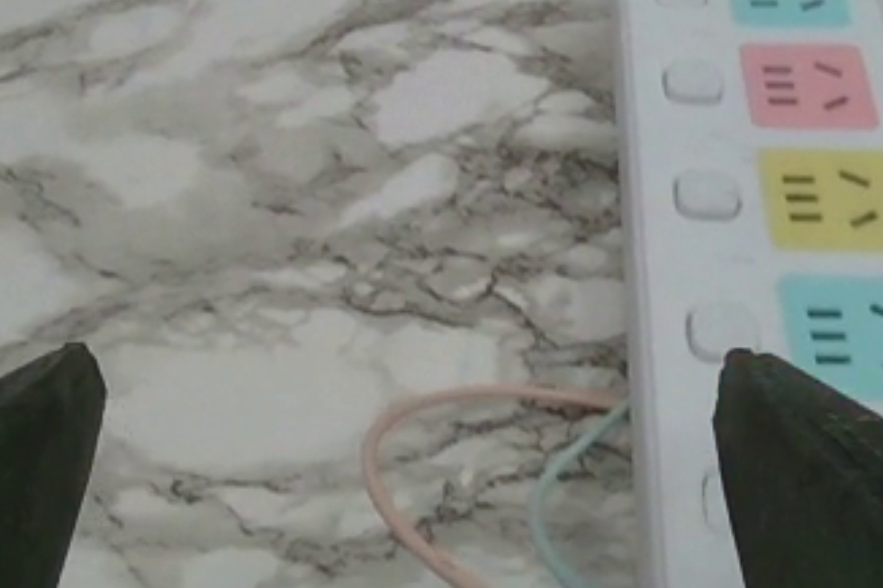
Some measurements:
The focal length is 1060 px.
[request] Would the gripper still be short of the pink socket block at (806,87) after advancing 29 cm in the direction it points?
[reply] Nope
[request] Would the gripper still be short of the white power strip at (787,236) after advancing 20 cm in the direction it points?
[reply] Nope
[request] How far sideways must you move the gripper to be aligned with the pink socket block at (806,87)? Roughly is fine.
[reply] Right by 0.10 m
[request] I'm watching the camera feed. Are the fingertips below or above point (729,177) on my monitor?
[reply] Below
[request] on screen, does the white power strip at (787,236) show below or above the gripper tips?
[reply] Above
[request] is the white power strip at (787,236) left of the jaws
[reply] Nope
